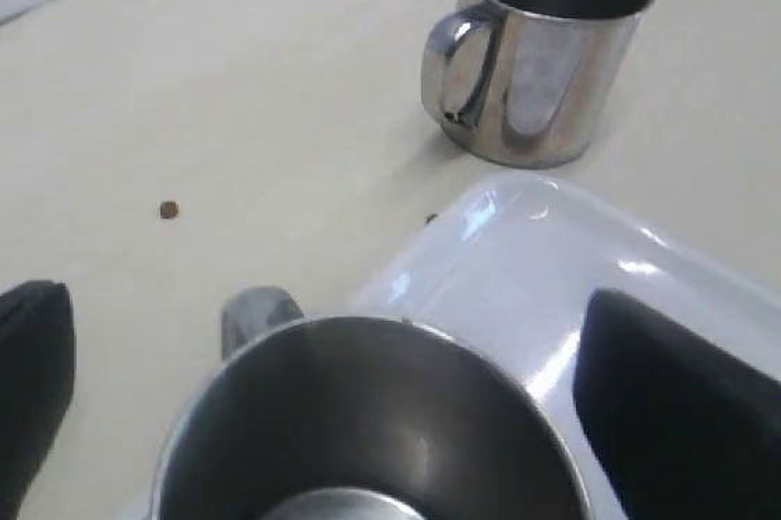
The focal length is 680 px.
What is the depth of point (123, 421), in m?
0.211
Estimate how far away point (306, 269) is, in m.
0.257
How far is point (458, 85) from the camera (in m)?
0.288
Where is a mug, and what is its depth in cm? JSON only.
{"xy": [519, 66], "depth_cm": 27.6}
